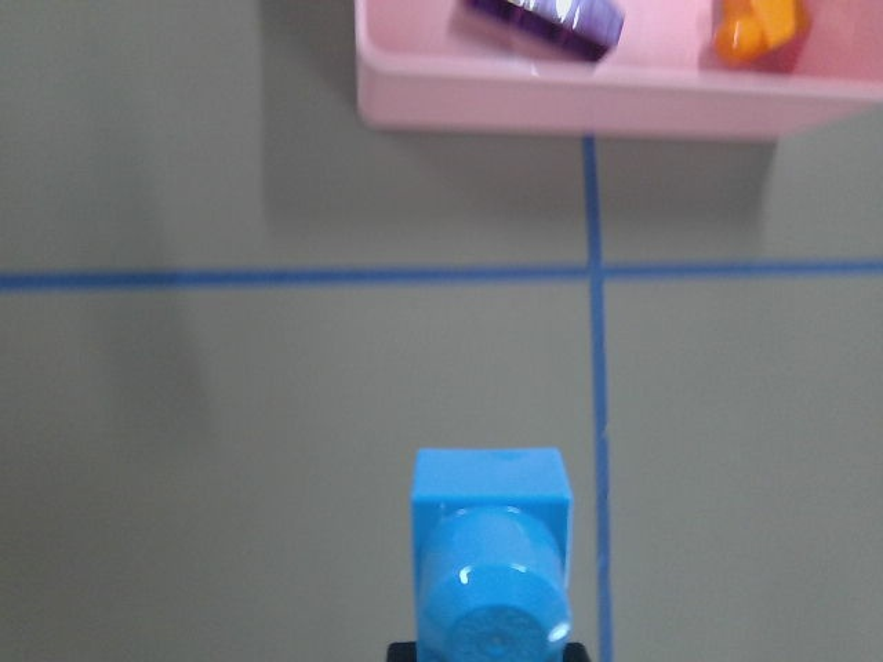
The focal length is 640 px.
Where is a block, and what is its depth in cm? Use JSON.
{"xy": [489, 509], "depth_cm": 15.7}
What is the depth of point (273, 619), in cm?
38.0
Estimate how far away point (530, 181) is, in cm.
41.8
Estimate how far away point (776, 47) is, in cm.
44.4
